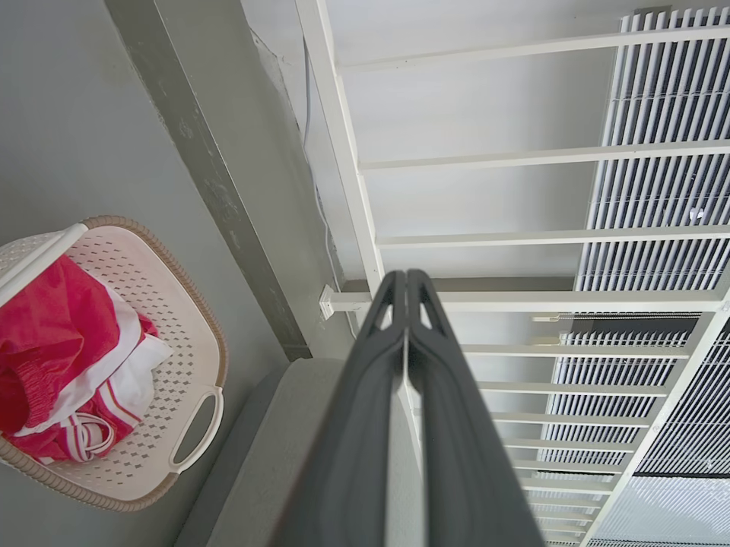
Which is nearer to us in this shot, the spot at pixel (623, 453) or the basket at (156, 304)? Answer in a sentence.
The basket at (156, 304) is nearer.
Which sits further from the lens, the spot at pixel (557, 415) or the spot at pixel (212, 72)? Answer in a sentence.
The spot at pixel (557, 415), it's more distant.
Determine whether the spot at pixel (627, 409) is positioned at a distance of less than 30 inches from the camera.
No
